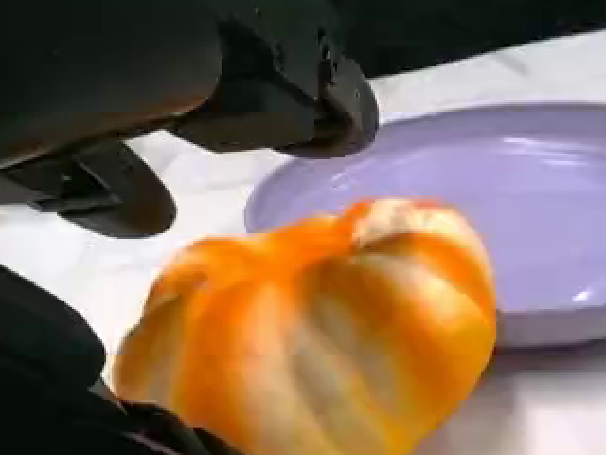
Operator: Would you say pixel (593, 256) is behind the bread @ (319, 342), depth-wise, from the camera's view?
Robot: Yep.
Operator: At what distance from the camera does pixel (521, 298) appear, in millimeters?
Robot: 270 millimeters.
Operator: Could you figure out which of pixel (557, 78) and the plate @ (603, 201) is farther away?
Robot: Farther: pixel (557, 78)
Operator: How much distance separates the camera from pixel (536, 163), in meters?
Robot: It's 0.362 meters away.
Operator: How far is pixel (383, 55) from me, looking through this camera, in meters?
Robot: Close to 0.858 meters.
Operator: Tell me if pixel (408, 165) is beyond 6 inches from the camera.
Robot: Yep.
